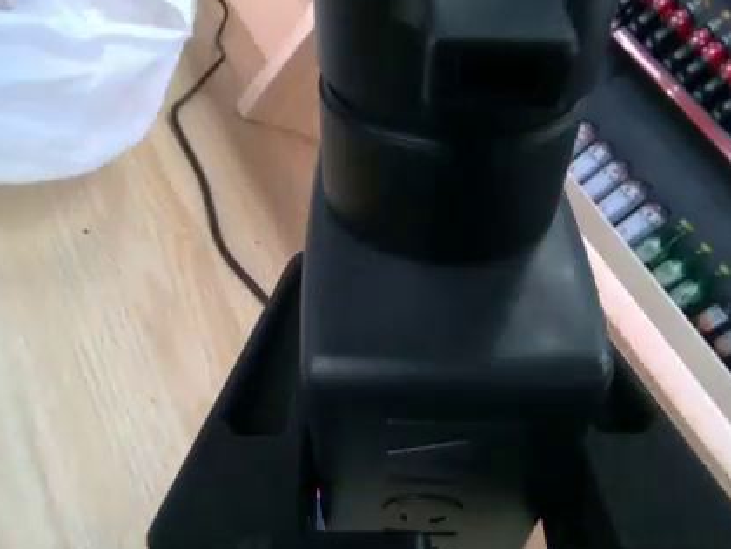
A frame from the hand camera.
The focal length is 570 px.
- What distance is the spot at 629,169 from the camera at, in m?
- Maybe 1.960 metres.
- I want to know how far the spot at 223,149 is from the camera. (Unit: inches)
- 18.8 inches or so.
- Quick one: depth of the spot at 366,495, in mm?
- Maybe 82 millimetres.
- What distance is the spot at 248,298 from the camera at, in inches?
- That's 14.9 inches.
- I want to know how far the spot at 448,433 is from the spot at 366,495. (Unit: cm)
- It comes to 1.9 centimetres.
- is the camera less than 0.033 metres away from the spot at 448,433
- no
